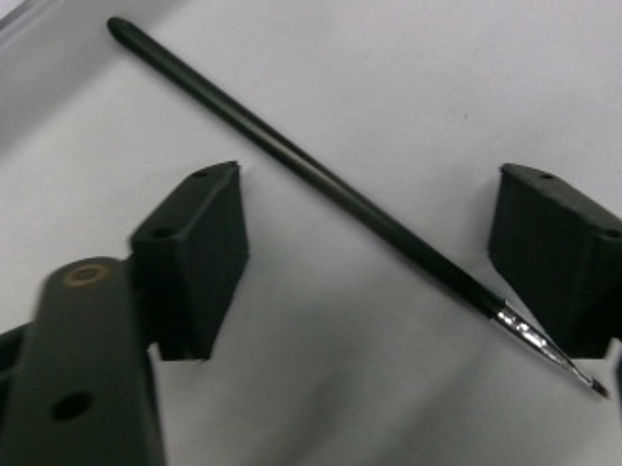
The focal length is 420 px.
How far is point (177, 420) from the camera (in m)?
0.105
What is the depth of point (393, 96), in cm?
10.4
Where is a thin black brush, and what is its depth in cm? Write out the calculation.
Location: (323, 179)
Edge pixels: (108, 21), (604, 390)
Size in pixels = √((604 - 108)² + (390 - 21)²) = 618 px
Physical size ≈ 15.4 cm
Depth = focal length × physical size / size in pixels = 420 × 15.4 / 618 = 10.5 cm
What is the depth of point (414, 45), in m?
0.104
